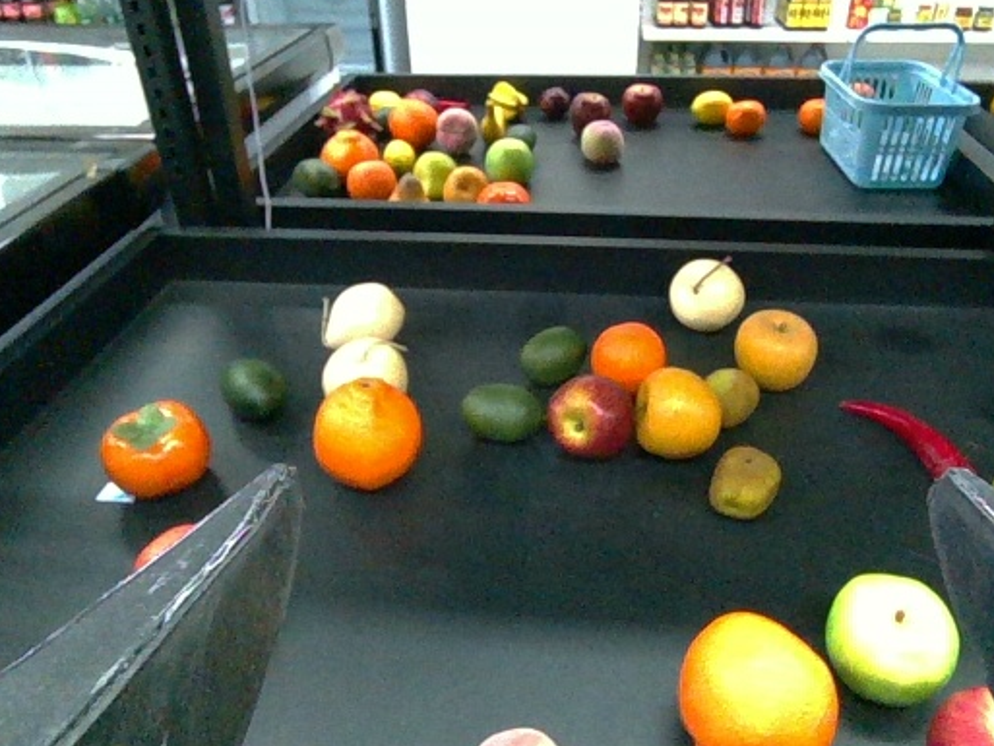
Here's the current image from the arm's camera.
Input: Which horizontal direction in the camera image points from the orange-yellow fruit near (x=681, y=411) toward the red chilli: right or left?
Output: Right.
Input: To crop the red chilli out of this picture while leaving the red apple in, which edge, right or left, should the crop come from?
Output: Right.
